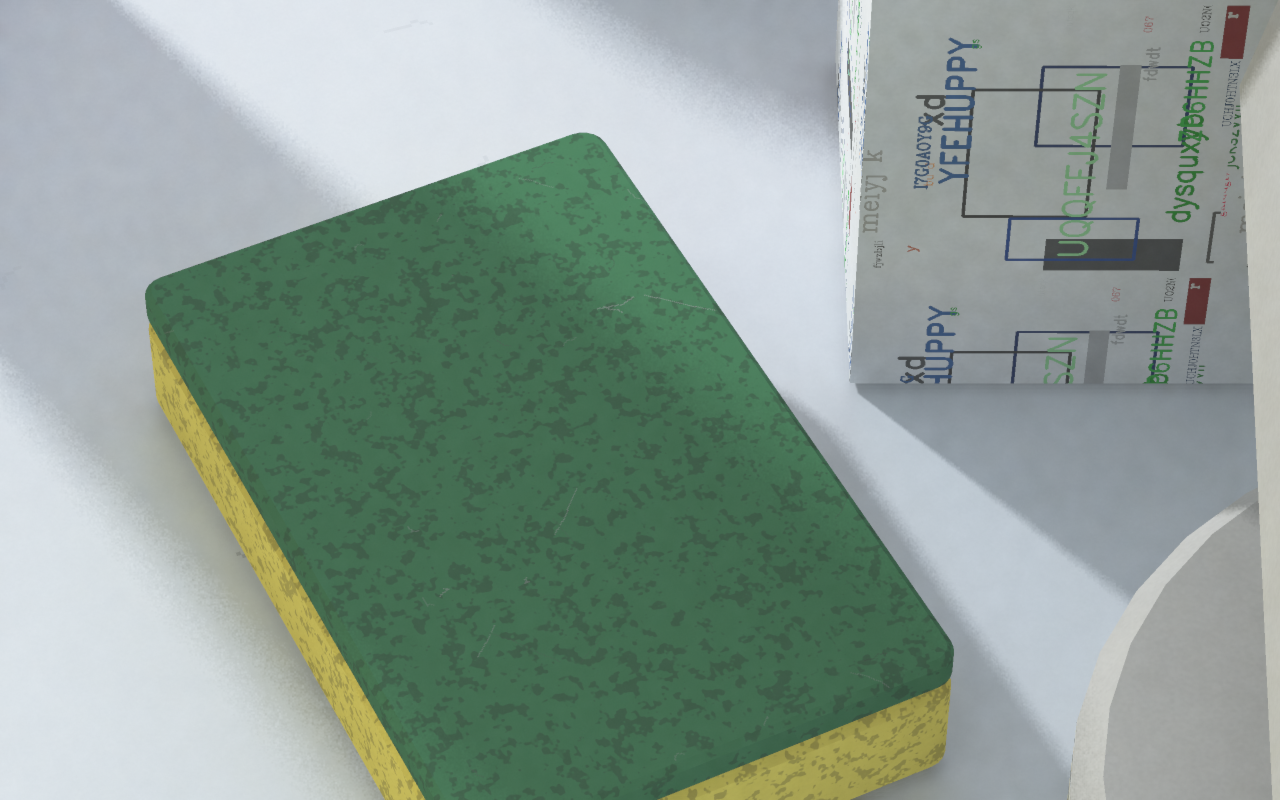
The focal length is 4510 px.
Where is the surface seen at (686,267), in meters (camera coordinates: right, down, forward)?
(0.007, -0.019, 0.654)

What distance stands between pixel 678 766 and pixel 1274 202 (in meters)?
0.12

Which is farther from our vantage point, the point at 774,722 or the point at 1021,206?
the point at 1021,206

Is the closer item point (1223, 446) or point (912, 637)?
point (912, 637)

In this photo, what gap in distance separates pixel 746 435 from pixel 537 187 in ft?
0.19

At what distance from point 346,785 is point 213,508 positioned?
0.179ft

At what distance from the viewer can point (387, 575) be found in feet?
2.02

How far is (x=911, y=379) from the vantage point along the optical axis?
0.67 metres

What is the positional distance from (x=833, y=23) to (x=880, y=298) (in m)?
0.08

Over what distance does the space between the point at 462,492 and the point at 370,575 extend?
19mm

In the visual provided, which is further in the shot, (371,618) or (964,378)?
(964,378)

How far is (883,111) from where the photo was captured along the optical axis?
0.63m

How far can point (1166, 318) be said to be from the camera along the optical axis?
66.0cm

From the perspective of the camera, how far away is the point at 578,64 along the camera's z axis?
717 mm

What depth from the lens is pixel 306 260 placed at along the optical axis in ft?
2.15

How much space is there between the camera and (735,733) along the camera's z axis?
0.60 m

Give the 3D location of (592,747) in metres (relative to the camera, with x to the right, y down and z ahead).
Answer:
(-0.006, 0.046, 0.596)

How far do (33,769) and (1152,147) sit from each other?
17.9 cm

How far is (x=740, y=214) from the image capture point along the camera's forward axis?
27.37 inches

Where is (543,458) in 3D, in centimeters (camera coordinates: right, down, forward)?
(-1.3, 0.8, 62.9)

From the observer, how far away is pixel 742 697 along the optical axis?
1.972 feet
